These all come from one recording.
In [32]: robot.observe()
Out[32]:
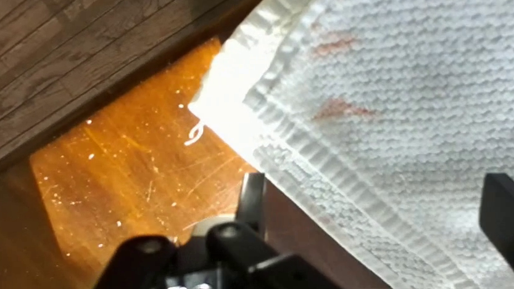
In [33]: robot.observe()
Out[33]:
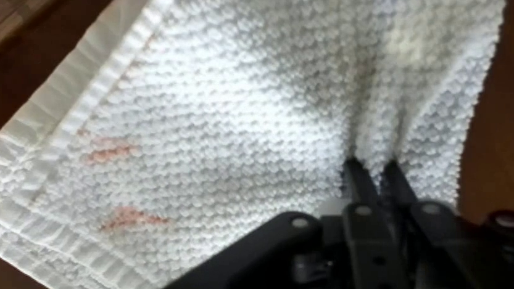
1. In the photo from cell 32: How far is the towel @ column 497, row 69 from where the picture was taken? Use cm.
about 17.7cm
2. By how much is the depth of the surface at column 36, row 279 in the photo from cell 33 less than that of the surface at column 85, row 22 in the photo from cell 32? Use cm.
86.6cm
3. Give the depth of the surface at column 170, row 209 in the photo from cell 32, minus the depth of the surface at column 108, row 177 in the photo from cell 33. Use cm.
7.4cm
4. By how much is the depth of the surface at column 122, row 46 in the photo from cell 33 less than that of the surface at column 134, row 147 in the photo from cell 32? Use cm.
8.0cm
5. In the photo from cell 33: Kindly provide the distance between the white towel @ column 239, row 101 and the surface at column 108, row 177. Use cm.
about 5.8cm
